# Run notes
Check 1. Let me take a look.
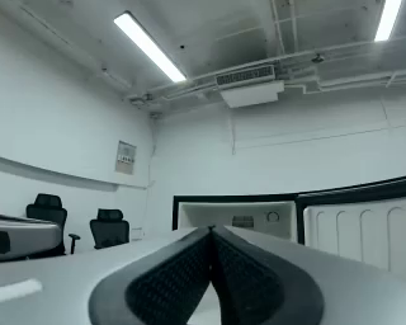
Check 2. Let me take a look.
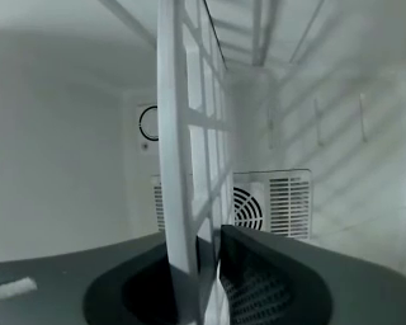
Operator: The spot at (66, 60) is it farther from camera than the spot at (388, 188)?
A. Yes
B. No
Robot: B. No
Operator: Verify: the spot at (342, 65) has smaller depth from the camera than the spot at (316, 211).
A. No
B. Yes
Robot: B. Yes
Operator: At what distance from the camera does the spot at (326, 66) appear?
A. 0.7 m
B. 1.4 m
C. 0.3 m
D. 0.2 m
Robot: D. 0.2 m
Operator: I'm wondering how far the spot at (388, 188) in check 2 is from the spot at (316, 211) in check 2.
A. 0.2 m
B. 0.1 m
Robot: B. 0.1 m
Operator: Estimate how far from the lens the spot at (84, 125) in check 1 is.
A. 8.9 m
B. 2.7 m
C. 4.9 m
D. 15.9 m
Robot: B. 2.7 m
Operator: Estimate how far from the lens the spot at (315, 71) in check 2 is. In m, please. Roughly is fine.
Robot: 0.2 m
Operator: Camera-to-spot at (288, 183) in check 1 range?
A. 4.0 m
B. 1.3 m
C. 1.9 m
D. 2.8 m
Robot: D. 2.8 m
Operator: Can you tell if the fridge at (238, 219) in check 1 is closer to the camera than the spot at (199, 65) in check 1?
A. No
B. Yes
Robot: B. Yes
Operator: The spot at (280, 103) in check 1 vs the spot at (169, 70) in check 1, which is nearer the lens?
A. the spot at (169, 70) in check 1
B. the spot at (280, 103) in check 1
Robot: A. the spot at (169, 70) in check 1
